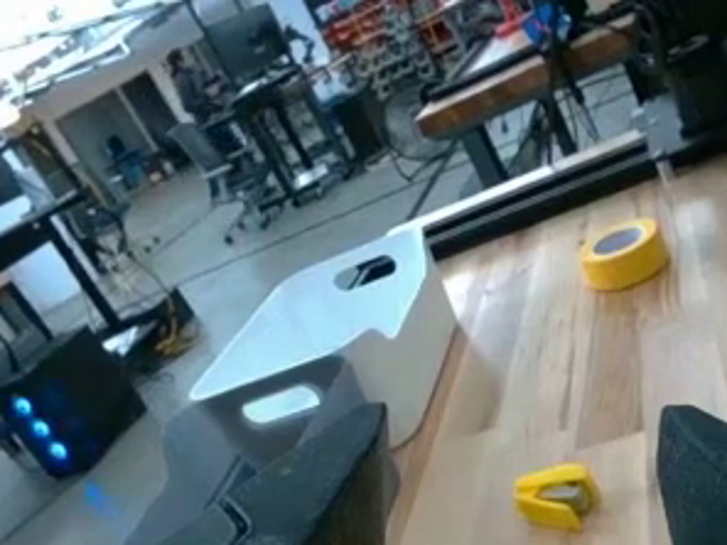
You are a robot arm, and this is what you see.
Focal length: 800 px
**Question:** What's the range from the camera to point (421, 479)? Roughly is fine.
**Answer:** Approx. 0.47 m.

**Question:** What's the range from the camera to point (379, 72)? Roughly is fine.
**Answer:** Approx. 5.17 m.

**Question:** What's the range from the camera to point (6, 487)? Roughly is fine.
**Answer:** Approx. 3.83 m.

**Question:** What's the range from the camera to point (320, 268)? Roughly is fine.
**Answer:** Approx. 0.69 m.

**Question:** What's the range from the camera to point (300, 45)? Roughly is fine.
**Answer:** Approx. 5.29 m.

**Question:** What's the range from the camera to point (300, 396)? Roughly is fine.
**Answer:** Approx. 0.50 m.

